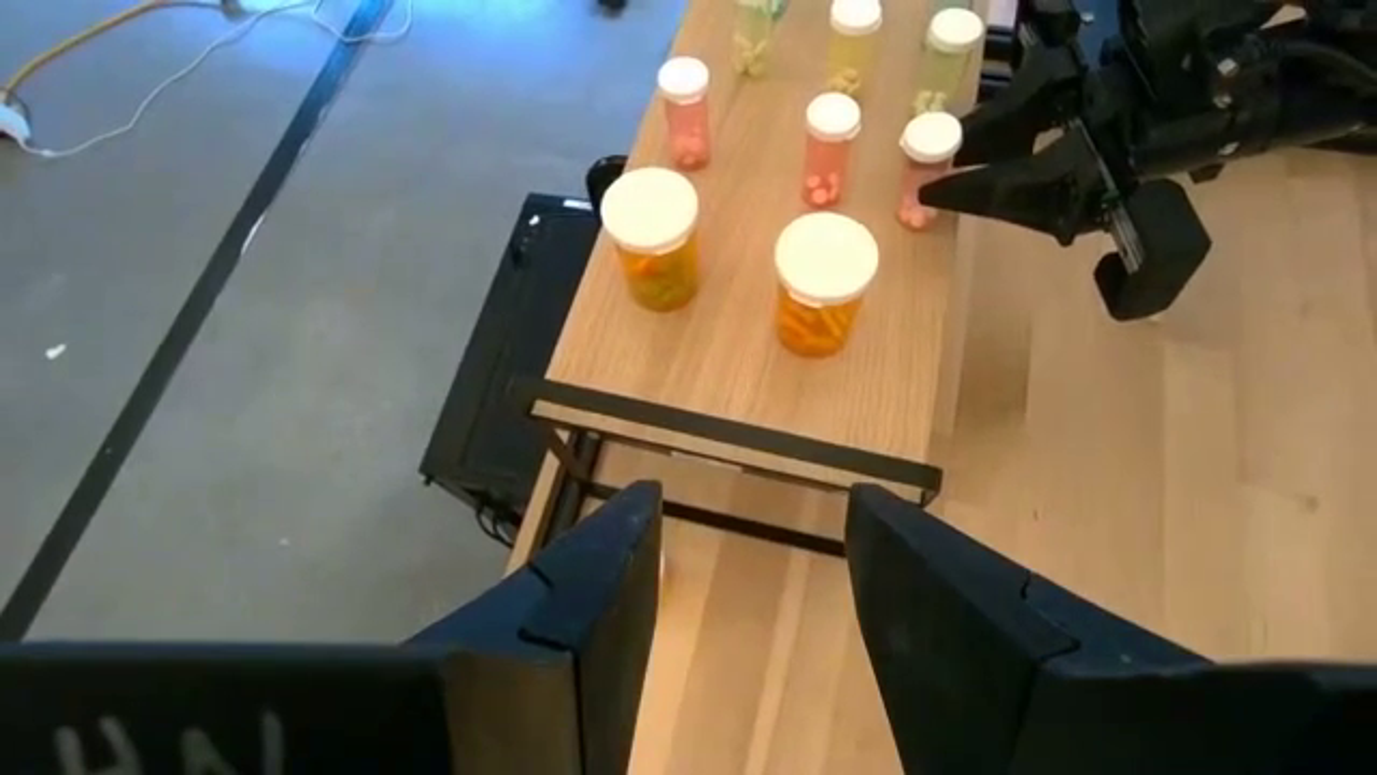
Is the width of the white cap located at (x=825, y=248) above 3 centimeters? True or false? true
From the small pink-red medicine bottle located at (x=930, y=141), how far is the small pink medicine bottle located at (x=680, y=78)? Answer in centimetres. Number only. 13.8
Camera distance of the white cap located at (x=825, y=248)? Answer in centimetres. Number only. 32.3
